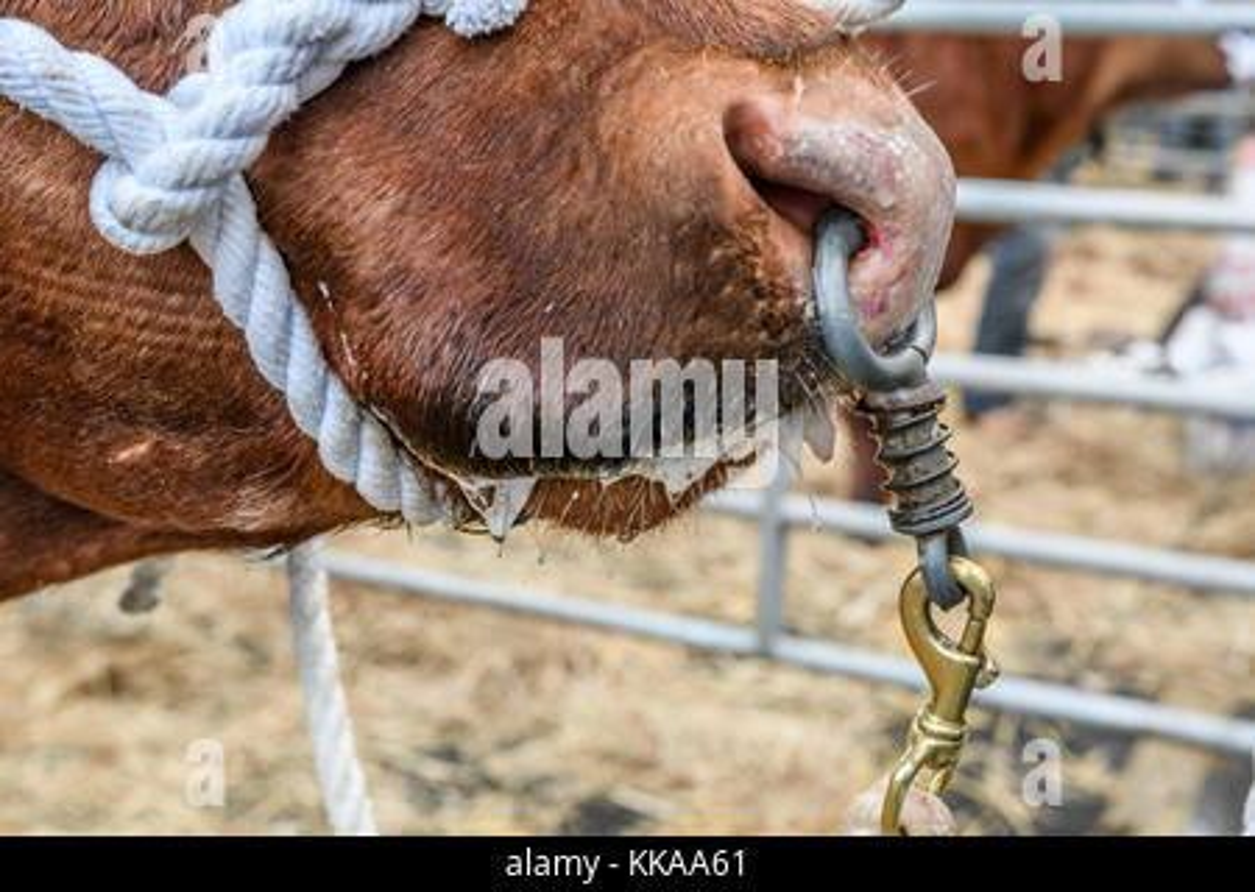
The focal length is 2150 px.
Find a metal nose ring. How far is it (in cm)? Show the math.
Position in the image: (846, 319)
Endpoints: (821, 218), (899, 388)
Size in pixels = sqrt((899 - 821)**2 + (388 - 218)**2) = 187 px
True size ~ 7.4 cm
Depth = focal length * true size / size in pixels = 2150 * 7.4 / 187 = 85.1 cm
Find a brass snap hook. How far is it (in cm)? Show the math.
Position in the image: (944, 684)
Endpoints: (896, 834), (966, 561)
Size in pixels = sqrt((966 - 896)**2 + (834 - 561)**2) = 282 px
True size ~ 11.7 cm
Depth = focal length * true size / size in pixels = 2150 * 11.7 / 282 = 89.2 cm
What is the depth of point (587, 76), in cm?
84.7
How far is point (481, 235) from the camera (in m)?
0.844
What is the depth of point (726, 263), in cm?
84.0
